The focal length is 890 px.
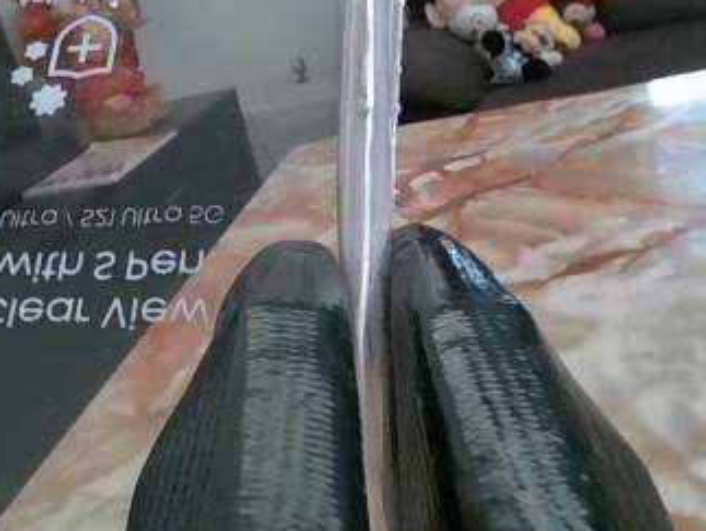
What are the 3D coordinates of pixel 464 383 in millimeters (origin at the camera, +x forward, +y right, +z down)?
(66, 8, 9)

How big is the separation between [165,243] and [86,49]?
1.47 inches

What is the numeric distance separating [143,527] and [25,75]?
9.6 cm

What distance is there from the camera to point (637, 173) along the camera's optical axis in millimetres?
523

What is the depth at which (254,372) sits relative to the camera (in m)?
0.066

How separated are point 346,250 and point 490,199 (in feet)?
1.488

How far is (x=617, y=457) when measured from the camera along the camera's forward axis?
63 millimetres

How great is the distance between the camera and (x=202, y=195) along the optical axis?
0.127 metres

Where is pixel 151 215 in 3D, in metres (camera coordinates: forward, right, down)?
(0.125, -0.029, -0.007)

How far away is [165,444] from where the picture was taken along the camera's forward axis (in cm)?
6.6

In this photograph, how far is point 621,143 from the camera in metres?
0.579

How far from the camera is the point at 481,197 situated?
545 millimetres

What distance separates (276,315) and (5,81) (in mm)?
86

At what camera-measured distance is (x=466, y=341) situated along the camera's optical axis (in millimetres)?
70

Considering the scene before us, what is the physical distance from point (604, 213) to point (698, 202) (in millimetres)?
47

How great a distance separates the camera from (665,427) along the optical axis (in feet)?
1.020

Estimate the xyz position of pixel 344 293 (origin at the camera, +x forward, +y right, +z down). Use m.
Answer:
(0.080, -0.001, 0.002)

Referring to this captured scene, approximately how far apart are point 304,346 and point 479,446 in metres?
0.016
